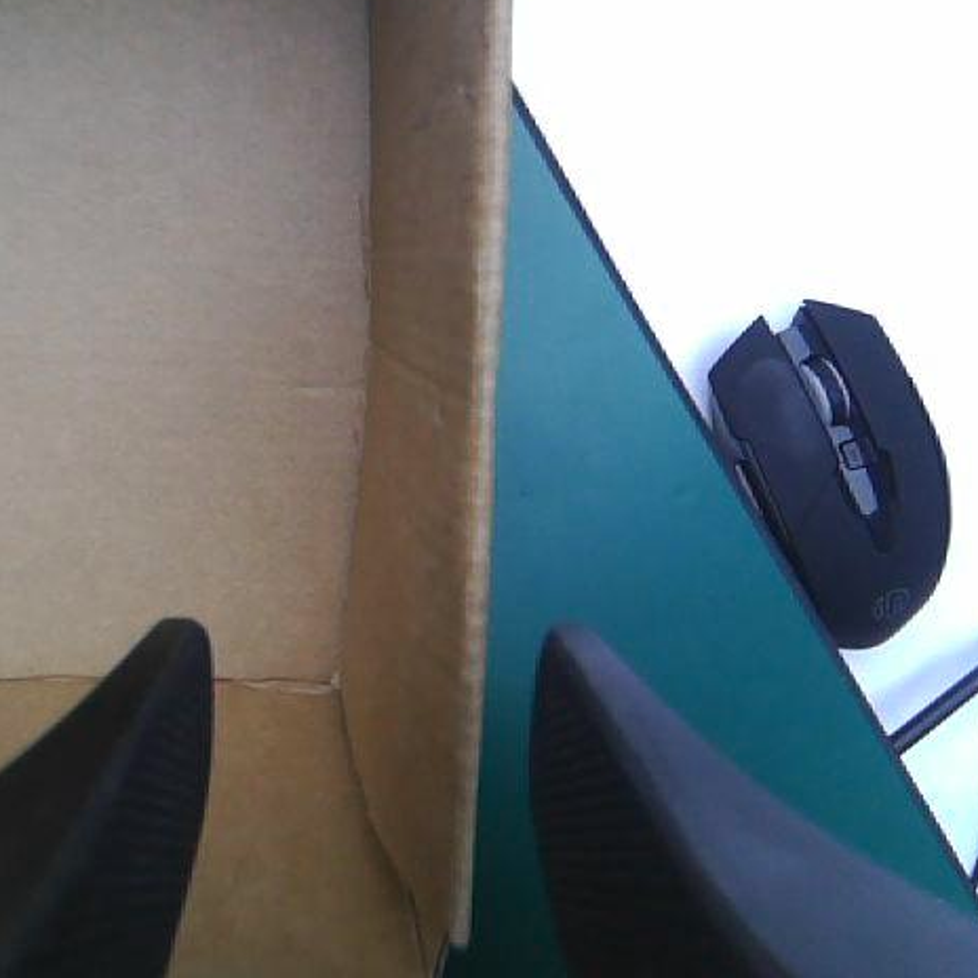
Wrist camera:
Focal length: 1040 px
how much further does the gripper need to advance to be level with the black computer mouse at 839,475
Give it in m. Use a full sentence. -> The forward offset of the black computer mouse at 839,475 from the gripper's fingertips along the gripper's axis is 0.161 metres.
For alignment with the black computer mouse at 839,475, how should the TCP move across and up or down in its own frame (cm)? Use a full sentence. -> The in-plane displacement from the gripper axis to the black computer mouse at 839,475 amounts to 12.9 centimetres right and 4.2 centimetres down.
